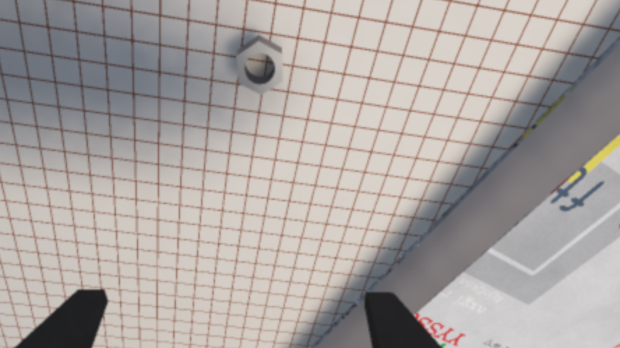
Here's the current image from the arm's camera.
Lining my fingers up with the nut at 254,80 takes a sideways move of 0.3 cm to the right.
Relative to the end effector, the book at 562,260 falls on the right.
The sideways correction needed to align the end effector with point 2,280 is 12.9 cm to the left.
The separation between the fingertips and point 112,208 measures 10.6 cm.
